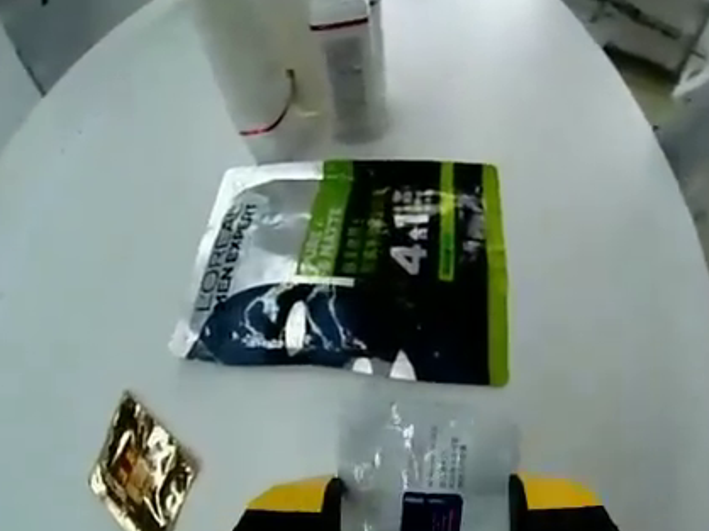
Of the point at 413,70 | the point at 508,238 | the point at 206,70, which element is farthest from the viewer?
the point at 206,70

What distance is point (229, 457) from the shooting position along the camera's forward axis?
0.134m

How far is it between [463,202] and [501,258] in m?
0.036

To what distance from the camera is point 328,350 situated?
0.149m

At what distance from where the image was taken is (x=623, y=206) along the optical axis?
0.168m

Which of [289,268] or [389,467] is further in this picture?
[289,268]

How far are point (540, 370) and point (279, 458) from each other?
11.8 centimetres

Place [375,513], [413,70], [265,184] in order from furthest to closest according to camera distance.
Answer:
[413,70] → [265,184] → [375,513]

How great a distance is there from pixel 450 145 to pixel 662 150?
18.1 centimetres

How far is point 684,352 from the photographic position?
12.1 centimetres

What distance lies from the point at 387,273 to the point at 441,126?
114 mm

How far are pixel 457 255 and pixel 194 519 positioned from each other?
0.175 meters

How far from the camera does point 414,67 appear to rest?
25.6 centimetres

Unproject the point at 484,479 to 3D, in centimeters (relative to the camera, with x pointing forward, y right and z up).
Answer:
(11.5, 4.9, -8.3)

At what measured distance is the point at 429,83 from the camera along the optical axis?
0.787 ft

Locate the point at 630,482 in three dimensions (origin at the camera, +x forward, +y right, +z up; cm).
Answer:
(9.9, 11.8, -9.1)

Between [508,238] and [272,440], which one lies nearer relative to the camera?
[272,440]

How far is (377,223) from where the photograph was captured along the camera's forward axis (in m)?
0.176

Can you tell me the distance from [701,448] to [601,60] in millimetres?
353

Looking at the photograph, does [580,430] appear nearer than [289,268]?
Yes

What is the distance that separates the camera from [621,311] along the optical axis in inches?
5.46

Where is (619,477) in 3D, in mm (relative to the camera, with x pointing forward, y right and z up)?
(102, 112, -88)

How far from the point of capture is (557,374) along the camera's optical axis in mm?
131
